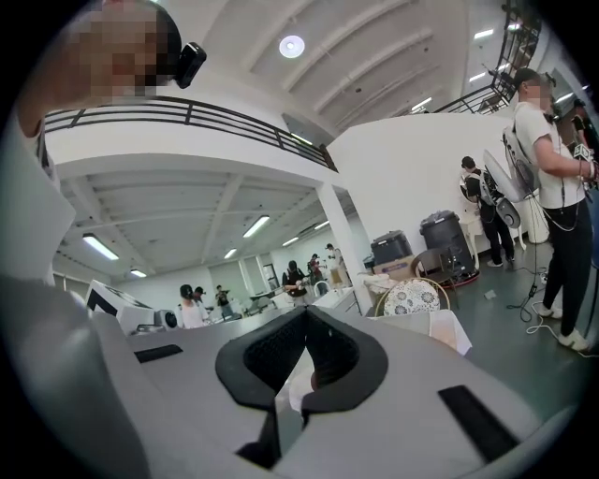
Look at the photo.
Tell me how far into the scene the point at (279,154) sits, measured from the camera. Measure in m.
It's about 1.73 m away.

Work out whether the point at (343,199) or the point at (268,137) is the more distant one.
The point at (343,199) is deeper.

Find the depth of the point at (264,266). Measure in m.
I'd say 5.15 m.

